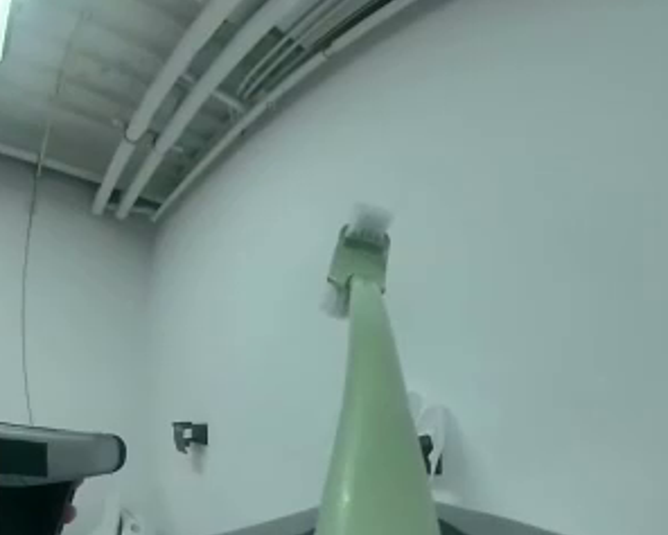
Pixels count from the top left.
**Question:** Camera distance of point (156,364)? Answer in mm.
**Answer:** 1946 millimetres

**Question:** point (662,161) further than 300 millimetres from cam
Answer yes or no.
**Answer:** yes

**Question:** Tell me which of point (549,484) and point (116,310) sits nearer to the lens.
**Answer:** point (549,484)

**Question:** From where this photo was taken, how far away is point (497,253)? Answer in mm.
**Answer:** 686 millimetres

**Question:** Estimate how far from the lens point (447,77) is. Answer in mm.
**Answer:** 933 millimetres

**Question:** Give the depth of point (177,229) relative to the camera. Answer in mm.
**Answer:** 2213 millimetres

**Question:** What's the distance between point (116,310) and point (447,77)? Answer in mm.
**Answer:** 2393 millimetres

